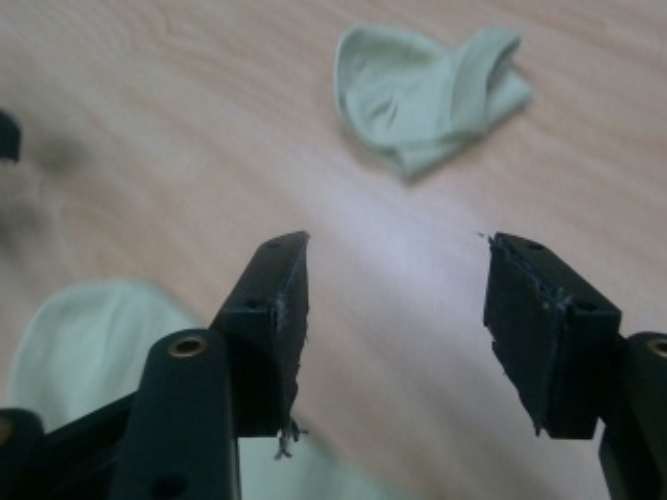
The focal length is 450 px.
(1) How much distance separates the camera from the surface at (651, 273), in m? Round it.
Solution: 0.18 m
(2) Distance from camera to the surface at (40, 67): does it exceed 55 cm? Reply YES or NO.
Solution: NO
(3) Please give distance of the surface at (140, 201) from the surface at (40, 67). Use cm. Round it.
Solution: 15 cm
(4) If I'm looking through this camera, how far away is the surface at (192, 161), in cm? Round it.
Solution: 24 cm
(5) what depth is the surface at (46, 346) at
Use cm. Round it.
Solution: 20 cm
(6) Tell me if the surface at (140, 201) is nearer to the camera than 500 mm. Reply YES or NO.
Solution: YES
